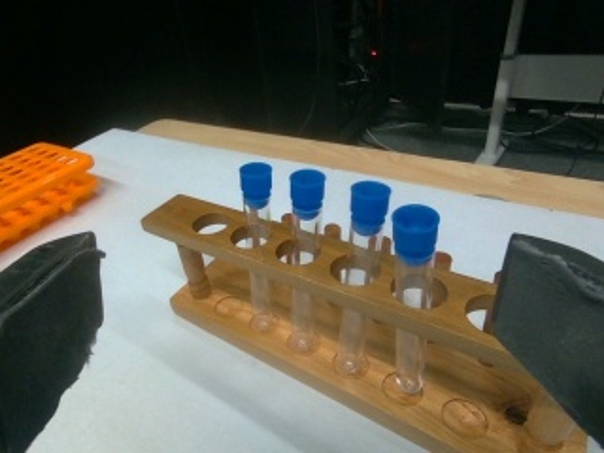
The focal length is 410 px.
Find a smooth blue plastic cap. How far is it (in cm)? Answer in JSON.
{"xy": [255, 172], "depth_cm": 19.7}
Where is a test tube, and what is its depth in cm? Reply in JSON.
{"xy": [414, 219], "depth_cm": 14.8}
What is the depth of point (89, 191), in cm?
46.4
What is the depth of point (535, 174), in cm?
41.4
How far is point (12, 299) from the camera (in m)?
0.063
